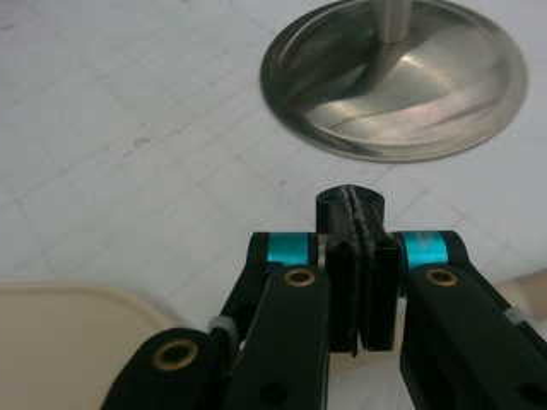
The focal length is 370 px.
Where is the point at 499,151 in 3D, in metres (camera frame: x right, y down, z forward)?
(0.106, -0.025, 0.164)

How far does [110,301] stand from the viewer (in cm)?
15.4

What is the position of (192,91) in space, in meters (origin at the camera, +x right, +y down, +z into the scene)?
(-0.047, -0.066, 0.222)

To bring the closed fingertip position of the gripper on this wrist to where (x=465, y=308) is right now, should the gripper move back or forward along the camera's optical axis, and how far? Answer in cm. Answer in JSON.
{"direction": "back", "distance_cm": 5.9}

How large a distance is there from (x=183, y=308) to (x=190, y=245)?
1.09 inches

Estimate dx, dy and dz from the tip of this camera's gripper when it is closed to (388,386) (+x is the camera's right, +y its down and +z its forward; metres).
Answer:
(0.019, 0.054, 0.008)

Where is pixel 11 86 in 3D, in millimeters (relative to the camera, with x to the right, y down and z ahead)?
(-167, -76, 252)

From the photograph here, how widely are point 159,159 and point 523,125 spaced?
0.18 metres

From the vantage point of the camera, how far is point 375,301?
69 mm

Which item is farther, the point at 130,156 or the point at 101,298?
the point at 130,156

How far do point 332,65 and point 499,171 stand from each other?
0.345ft

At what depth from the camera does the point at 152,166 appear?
0.19 meters

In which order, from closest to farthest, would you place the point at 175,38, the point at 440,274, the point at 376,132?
1. the point at 440,274
2. the point at 376,132
3. the point at 175,38

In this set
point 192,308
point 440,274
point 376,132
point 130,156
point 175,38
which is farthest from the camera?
point 175,38

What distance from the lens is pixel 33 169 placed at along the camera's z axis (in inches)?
8.04

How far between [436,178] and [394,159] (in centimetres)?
2.1

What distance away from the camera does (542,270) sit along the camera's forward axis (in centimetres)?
12.9

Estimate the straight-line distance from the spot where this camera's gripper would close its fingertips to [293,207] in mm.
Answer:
55

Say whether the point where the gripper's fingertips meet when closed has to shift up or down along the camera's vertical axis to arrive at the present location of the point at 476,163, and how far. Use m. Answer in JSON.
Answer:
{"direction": "up", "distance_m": 0.026}

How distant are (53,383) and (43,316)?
0.03 m

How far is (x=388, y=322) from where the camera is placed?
7.0cm

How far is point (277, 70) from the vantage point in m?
0.22

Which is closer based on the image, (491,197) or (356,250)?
(356,250)

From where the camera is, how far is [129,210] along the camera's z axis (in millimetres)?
178

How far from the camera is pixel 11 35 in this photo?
0.29 meters

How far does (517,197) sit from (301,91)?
0.12 metres

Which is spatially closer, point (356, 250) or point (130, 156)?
point (356, 250)
